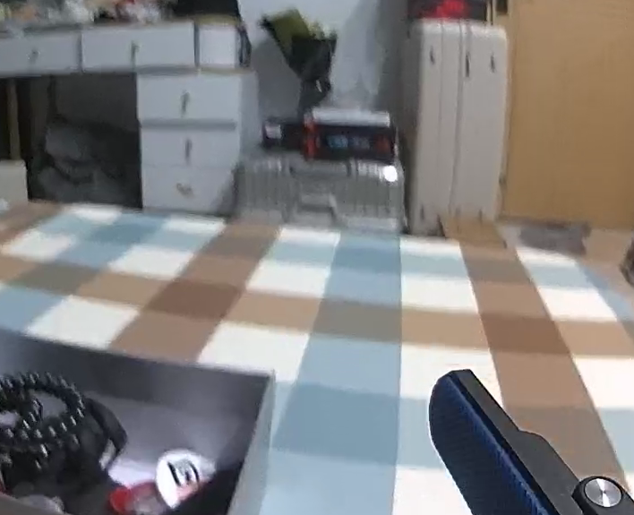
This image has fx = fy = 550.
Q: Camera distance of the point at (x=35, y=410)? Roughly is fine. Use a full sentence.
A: The z-distance from the camera to the point at (x=35, y=410) is 195 millimetres.
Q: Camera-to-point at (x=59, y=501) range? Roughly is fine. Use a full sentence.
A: The camera is separated from the point at (x=59, y=501) by 197 millimetres.
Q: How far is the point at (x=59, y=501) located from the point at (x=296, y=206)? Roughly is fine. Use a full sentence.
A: Going straight from the point at (x=59, y=501) to the point at (x=296, y=206) covers 1320 millimetres.
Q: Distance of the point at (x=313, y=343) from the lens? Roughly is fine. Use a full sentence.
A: The camera's distance to the point at (x=313, y=343) comes out to 373 millimetres.
